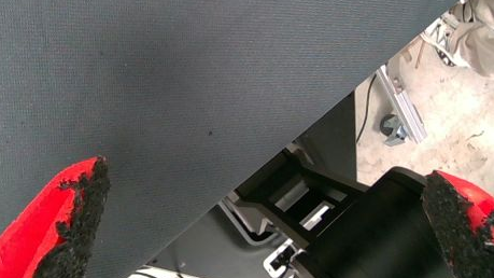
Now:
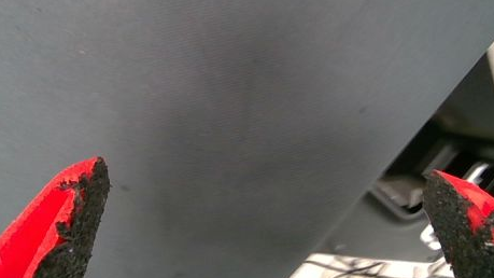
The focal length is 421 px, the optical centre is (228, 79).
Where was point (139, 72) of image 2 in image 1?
out of view
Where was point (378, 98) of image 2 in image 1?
[229, 123]
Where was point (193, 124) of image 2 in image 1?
[8, 110]
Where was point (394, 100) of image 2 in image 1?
[245, 129]
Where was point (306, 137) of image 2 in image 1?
[142, 150]
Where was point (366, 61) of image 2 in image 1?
[225, 82]
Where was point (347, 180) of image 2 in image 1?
[178, 204]
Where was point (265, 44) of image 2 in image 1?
[117, 37]
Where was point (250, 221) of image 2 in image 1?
hidden
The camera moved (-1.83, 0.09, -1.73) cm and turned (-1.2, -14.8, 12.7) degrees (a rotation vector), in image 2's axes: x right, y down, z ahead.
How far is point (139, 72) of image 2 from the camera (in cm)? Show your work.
Match in image 1: out of view, so can't triangulate
Depth by eye ~ 16.7 cm
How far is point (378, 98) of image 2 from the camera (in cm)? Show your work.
Match in image 1: (229, 123)
Lens distortion: small
With the camera's turn undone = (229, 123) rotated by (1.2, 14.8, -12.7) degrees = (348, 102)
Disparity in x = 348 - 378 = -30 px
Pixels from centre = 348 - 228 = 120 px
Depth = (focal length * move right - pixels from centre * move ahead) / disparity = (421 * (-1.83) - 120 * (-1.73)) / (-30) = (-770.43 - (-207.6)) / (-30) = -562.83 / (-30) = 18.8 cm
